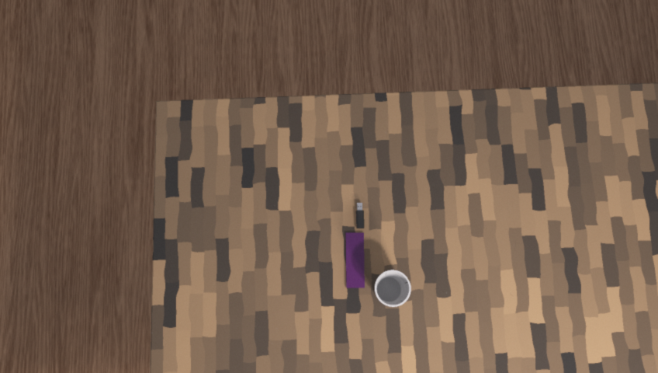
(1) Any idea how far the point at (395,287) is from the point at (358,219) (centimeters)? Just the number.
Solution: 11.9
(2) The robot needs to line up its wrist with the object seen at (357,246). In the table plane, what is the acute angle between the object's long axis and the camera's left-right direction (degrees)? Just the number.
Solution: 90
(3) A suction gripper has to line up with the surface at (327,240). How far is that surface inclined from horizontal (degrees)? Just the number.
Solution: 0
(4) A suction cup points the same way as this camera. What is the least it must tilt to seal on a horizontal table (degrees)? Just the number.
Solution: 11
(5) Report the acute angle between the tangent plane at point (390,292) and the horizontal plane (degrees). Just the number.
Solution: 0
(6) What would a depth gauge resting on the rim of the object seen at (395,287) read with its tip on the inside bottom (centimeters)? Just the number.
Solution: 6.1
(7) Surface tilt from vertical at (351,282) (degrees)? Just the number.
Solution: 90
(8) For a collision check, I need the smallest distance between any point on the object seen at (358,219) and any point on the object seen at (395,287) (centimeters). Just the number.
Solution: 8.0
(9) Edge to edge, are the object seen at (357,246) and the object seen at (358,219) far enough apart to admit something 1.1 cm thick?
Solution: No
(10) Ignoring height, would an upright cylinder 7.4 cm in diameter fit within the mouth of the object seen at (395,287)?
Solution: No
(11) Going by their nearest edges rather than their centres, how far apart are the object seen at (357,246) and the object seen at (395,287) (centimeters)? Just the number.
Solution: 1.6
